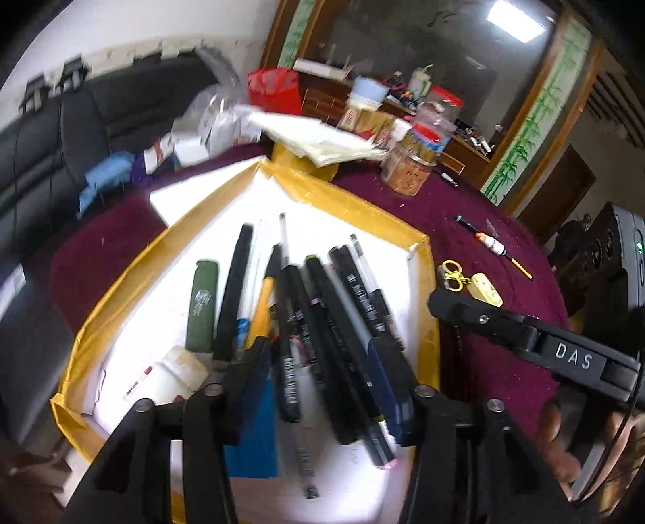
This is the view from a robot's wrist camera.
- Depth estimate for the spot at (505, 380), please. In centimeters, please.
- It's roughly 23.6 cm from the lens.
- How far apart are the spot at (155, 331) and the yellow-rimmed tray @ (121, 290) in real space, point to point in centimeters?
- That's roughly 4.0 cm.
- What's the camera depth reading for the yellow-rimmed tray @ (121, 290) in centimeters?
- Looks like 12.8 cm.
